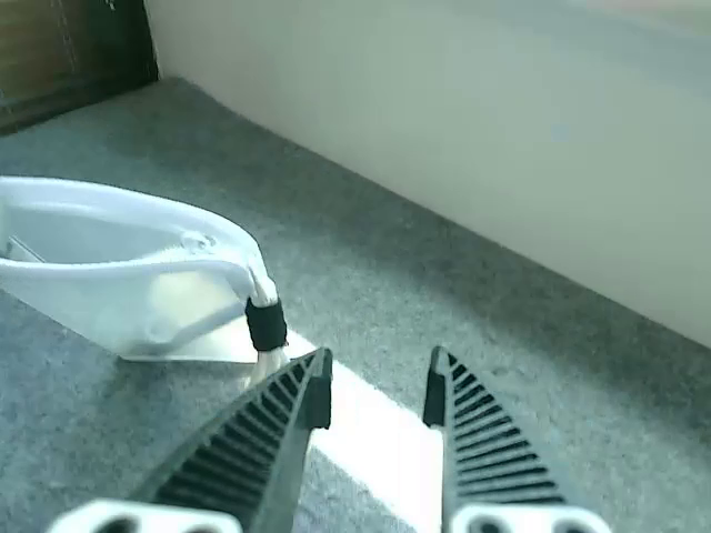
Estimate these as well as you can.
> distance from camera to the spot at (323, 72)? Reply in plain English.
The depth of the spot at (323, 72) is 0.524 metres.
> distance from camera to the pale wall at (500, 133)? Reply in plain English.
The depth of the pale wall at (500, 133) is 0.437 metres.
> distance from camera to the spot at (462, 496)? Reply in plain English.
The depth of the spot at (462, 496) is 0.081 metres.
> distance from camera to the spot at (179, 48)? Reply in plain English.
The depth of the spot at (179, 48) is 0.655 metres.
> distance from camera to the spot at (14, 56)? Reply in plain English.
The depth of the spot at (14, 56) is 0.551 metres.
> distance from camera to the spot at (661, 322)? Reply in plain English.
The depth of the spot at (661, 322) is 0.447 metres.
